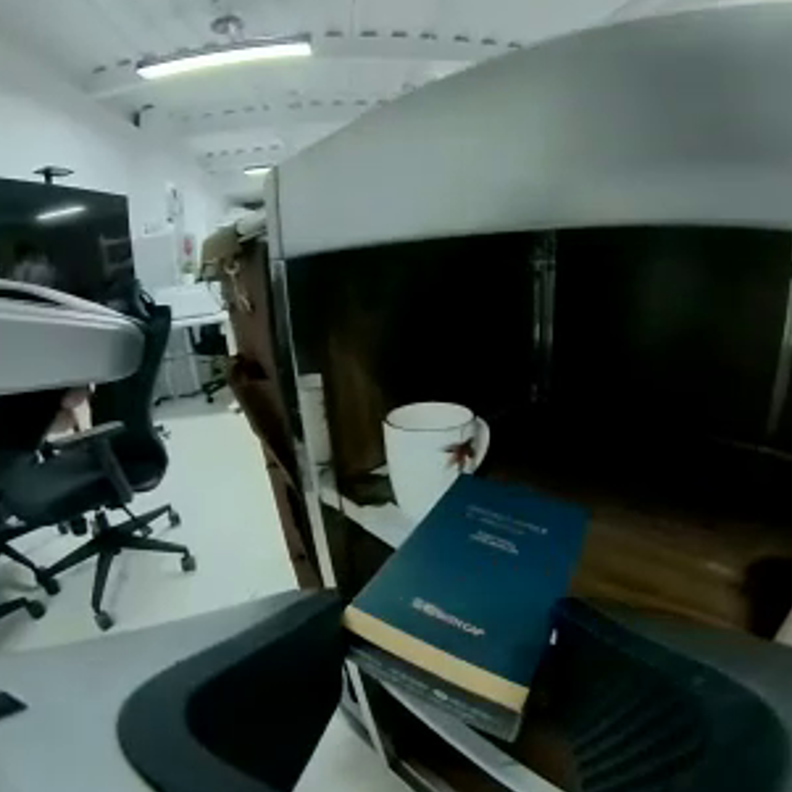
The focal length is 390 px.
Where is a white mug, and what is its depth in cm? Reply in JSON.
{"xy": [435, 451], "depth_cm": 30.1}
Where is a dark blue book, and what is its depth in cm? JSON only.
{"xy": [480, 590], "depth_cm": 9.8}
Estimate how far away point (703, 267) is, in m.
0.465
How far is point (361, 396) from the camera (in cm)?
40.4
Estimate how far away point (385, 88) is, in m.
3.284
